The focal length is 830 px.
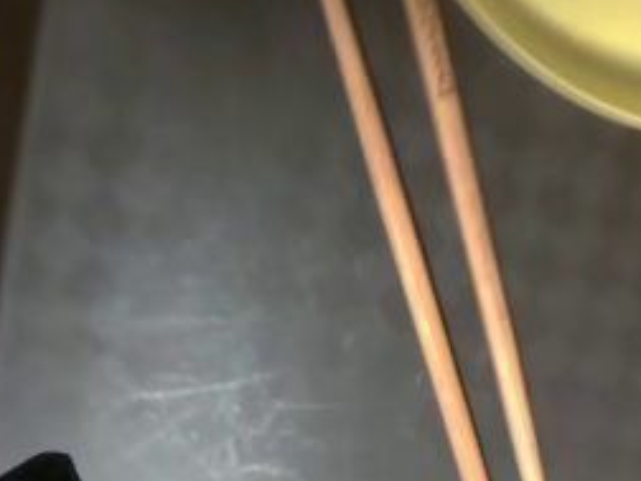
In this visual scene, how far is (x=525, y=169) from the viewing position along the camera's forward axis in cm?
21.8

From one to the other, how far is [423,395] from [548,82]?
9.3 cm

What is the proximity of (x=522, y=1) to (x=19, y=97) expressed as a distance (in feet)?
0.408

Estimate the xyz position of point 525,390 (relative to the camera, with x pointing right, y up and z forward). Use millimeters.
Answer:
(60, -43, 236)

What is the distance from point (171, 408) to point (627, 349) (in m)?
0.130

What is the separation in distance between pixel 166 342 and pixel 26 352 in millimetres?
34

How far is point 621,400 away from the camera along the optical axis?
241 mm

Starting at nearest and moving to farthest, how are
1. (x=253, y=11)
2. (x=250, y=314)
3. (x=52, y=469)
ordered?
(x=52, y=469), (x=253, y=11), (x=250, y=314)

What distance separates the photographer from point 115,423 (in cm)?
22.8

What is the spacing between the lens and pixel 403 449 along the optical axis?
0.780 ft

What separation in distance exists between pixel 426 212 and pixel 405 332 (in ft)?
0.112

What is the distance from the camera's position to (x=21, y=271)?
215mm

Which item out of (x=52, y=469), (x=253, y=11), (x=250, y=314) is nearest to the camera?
(x=52, y=469)

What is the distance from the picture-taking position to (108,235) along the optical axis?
0.214 meters

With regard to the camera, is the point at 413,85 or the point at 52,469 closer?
the point at 52,469

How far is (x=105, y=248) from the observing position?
0.215 meters

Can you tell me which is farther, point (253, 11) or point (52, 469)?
point (253, 11)

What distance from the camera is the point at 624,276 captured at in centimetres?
22.9

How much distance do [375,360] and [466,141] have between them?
65 mm

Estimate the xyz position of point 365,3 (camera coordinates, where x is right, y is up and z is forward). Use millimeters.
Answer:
(11, 59, 203)

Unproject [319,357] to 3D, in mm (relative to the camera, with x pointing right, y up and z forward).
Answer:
(0, -32, 228)

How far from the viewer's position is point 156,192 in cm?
21.2

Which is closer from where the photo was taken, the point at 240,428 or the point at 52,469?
the point at 52,469
